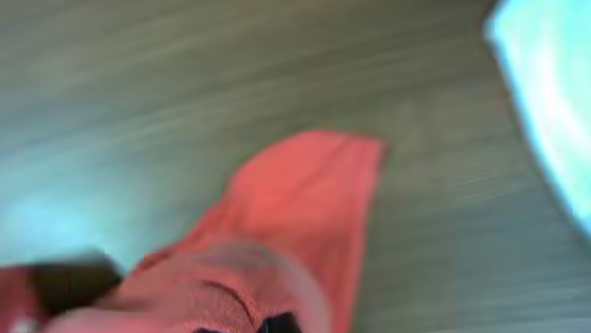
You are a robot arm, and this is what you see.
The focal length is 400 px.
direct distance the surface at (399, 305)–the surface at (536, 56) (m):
0.24
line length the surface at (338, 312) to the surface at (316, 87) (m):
0.20
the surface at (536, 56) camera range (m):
0.35
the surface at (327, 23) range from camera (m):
0.37
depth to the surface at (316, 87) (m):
0.37
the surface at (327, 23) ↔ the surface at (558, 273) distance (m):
0.29
